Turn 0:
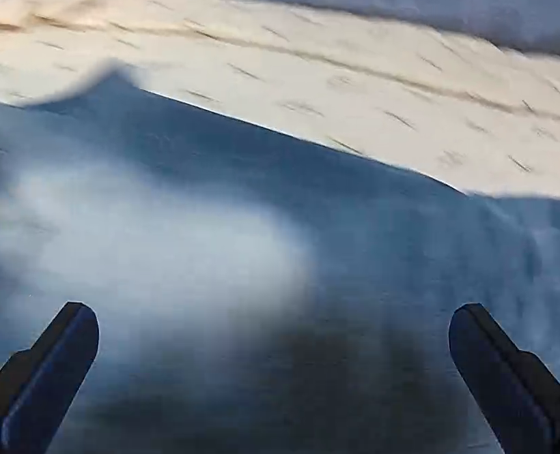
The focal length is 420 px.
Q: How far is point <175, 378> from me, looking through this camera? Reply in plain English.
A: About 16.6 centimetres from the camera.
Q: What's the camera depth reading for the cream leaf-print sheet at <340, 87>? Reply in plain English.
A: Somewhere near 30.7 centimetres.
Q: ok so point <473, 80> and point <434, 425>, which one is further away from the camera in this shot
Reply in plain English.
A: Point <473, 80>, I'd say.
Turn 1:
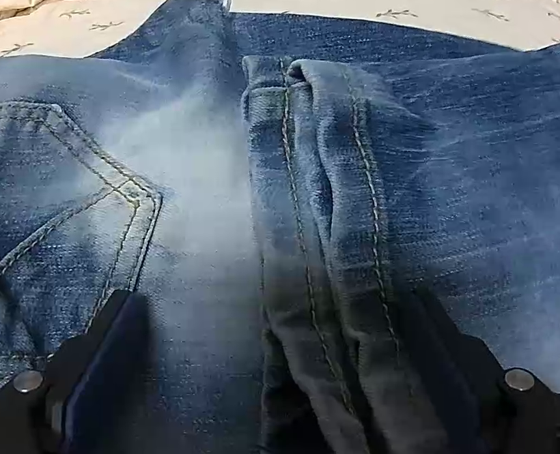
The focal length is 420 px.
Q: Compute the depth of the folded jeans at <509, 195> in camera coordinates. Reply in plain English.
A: 13.2 centimetres or so.
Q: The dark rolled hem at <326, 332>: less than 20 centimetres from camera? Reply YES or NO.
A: YES
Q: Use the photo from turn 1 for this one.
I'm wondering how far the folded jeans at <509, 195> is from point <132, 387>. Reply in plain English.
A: Just about 13.4 centimetres.
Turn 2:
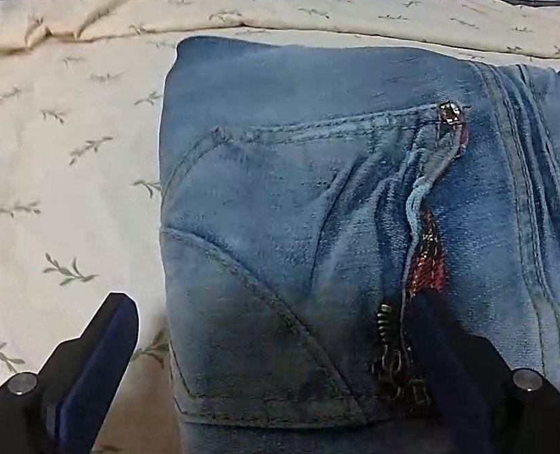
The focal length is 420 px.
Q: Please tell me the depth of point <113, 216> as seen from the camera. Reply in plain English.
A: Roughly 17.9 centimetres from the viewpoint.
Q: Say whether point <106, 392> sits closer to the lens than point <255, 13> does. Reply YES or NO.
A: YES
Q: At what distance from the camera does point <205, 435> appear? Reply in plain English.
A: Roughly 10.7 centimetres.
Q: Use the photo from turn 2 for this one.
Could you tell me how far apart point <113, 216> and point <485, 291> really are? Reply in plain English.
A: roughly 15.5 centimetres
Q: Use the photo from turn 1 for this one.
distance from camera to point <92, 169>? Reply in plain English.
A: About 13.4 centimetres.
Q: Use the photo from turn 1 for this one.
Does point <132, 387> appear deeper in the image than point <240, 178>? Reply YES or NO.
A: NO
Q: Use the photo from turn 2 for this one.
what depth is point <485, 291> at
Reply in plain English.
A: I'd say 12.7 centimetres.
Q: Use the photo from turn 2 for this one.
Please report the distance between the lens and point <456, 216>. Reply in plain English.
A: 13.9 centimetres or so.
